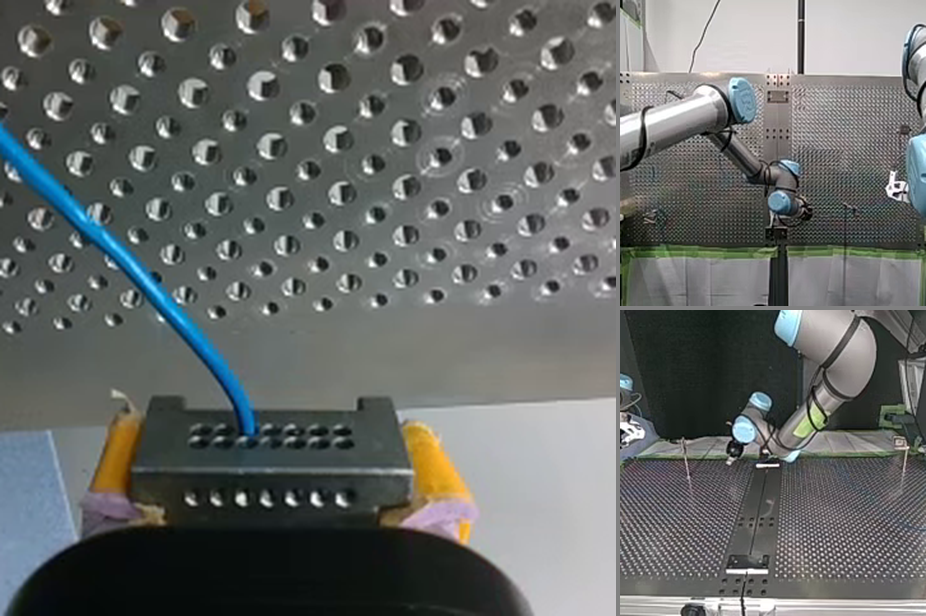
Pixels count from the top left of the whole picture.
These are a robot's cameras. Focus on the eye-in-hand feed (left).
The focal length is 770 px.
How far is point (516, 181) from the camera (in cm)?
24.1
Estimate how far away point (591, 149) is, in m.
0.233
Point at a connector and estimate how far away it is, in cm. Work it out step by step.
Location: (229, 489)
Edges: (131, 460), (412, 460)
Apparent size = 412 - 131 = 281 px
Actual size ~ 4.1 cm
Distance from the camera = focal length * actual size / apparent size = 770 * 4.1 / 281 = 11.2 cm
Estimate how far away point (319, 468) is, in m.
0.112
